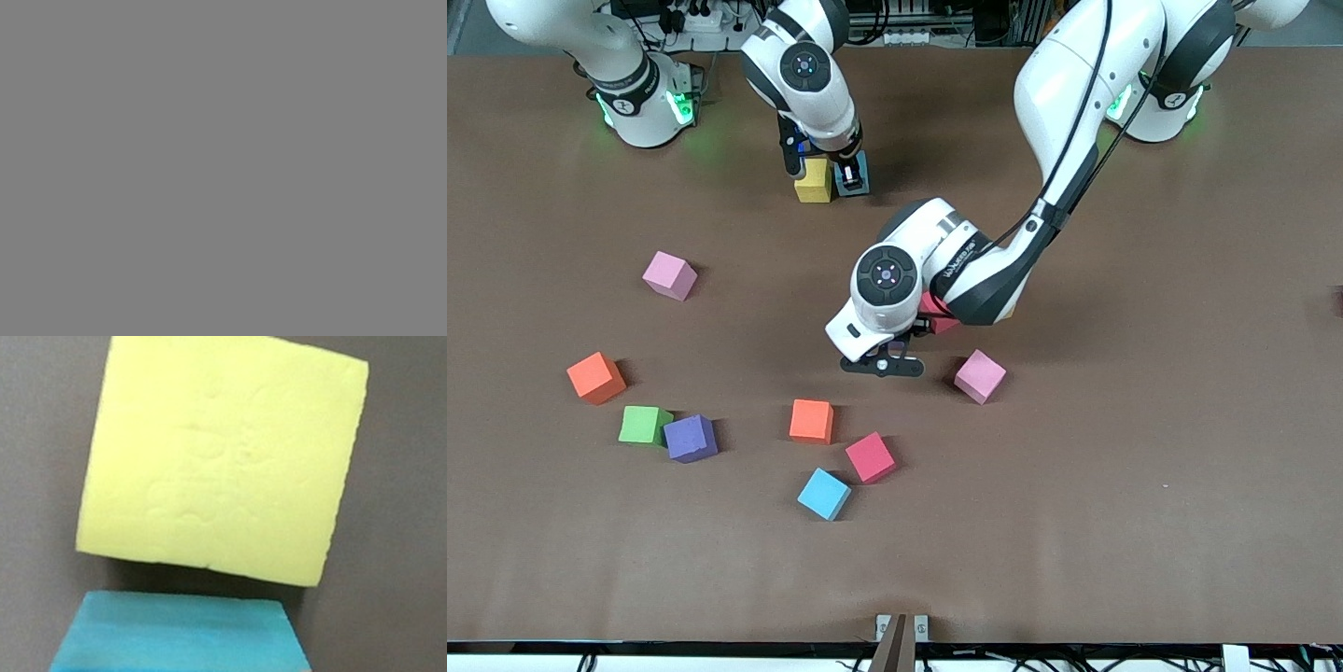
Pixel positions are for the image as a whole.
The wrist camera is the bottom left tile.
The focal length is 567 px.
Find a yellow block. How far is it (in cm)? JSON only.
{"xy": [221, 441], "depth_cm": 13.3}
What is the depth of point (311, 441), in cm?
13.9
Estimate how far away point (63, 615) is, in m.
0.196
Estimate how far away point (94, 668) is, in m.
0.122
